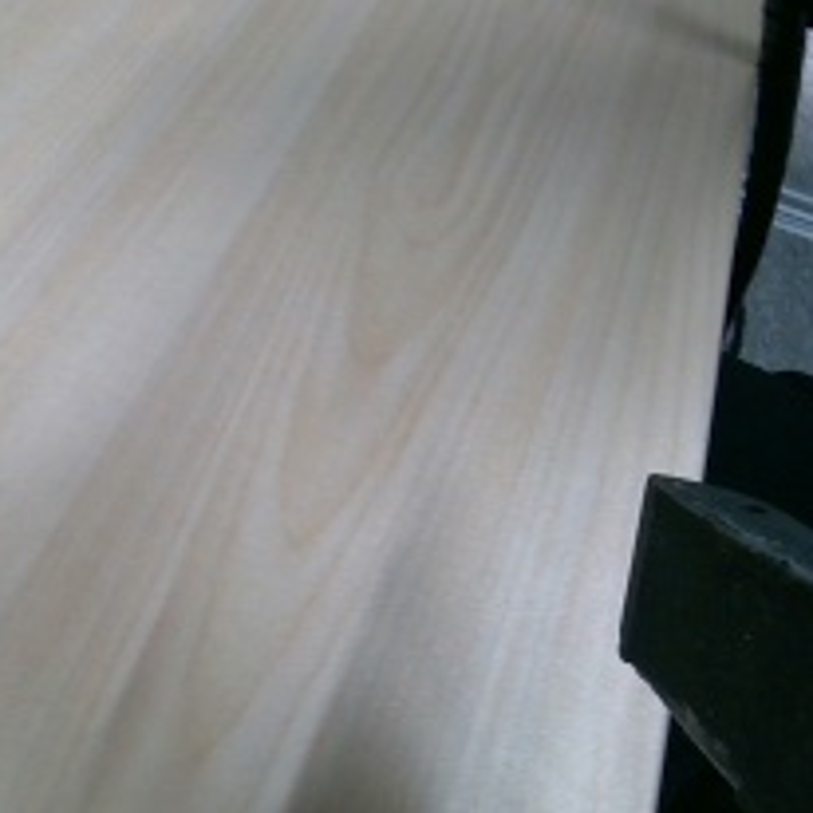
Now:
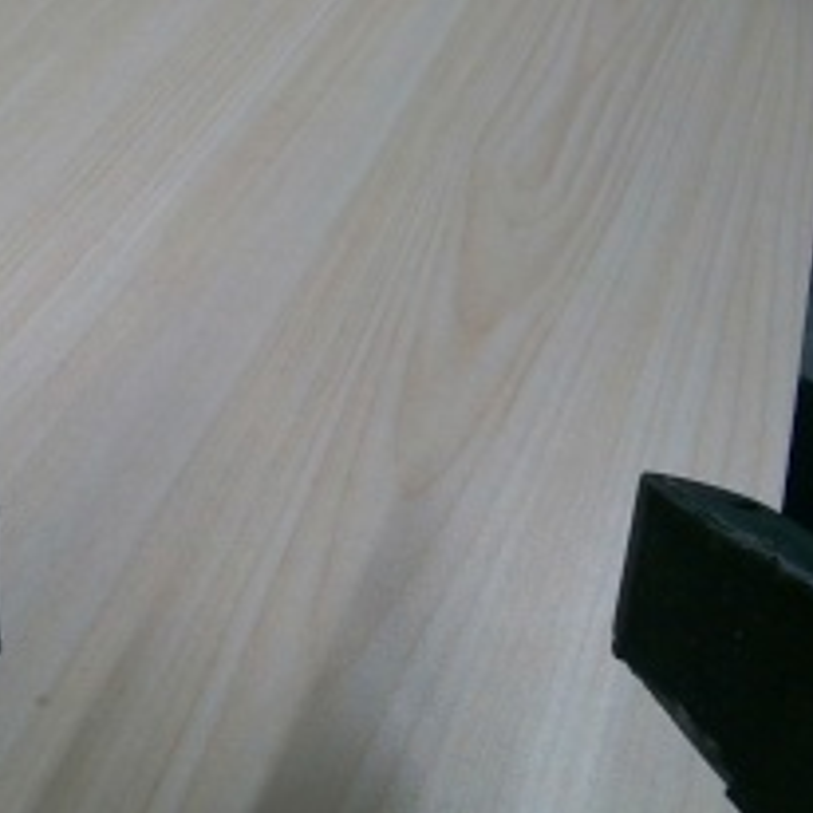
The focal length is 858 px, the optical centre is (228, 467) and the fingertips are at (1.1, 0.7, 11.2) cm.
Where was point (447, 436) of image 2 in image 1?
[338, 476]
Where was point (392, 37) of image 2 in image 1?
[290, 56]
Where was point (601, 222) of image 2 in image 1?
[507, 237]
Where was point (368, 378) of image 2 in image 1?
[254, 421]
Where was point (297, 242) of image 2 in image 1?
[183, 281]
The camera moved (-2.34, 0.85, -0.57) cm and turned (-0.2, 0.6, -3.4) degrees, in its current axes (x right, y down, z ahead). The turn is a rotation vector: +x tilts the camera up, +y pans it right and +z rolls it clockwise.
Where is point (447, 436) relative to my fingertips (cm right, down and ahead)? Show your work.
Match in image 1: (338, 476)
Lens distortion: small
Corrected for the turn = (338, 476) rotated by (0.2, -0.6, 3.4) degrees = (328, 479)
Shift in x = 328 - 447 = -119 px
Pixels from centre = 328 - 228 = 100 px
Depth = (focal length × move right - pixels from centre × move ahead) / shift = (858 × (-2.34) - 100 × (-0.57)) / (-119) = (-2007.72 - (-57)) / (-119) = -1950.72 / (-119) = 16.4 cm
Right of the camera = (x - centre x) × depth / focal length = (447 - 228) × 16.4 / 858 = 4.2 cm
Down from the camera = (y - centre y) × depth / focal length = (436 - 467) × 16.4 / 858 = -0.6 cm
Offset = (right, down, depth) - fingertips = (4.2, -0.6, 16.4) - (1.1, 0.7, 11.2) = (3.1, -1.3, 5.2) cm
If I closed now, would that point be between the fingertips? no
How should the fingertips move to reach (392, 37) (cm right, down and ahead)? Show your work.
Match in image 1: (290, 56)
Lens distortion: small
Corrected for the turn = (290, 56) rotated by (0.2, -0.6, 3.4) degrees = (305, 57)
Shift in x = 305 - 392 = -87 px
Pixels from centre = 305 - 228 = 77 px
Depth = (focal length × move right - pixels from centre × move ahead) / shift = (858 × (-2.34) - 77 × (-0.57)) / (-87) = (-2007.72 - (-43.89)) / (-87) = -1963.83 / (-87) = 22.6 cm
Right of the camera = (x - centre x) × depth / focal length = (392 - 228) × 22.6 / 858 = 4.3 cm
Down from the camera = (y - centre y) × depth / focal length = (37 - 467) × 22.6 / 858 = -11.3 cm
Offset = (right, down, depth) - fingertips = (4.3, -11.3, 22.6) - (1.1, 0.7, 11.2) = (3.2, -12.0, 11.4) cm
If I closed now, would that point be between the fingertips? no
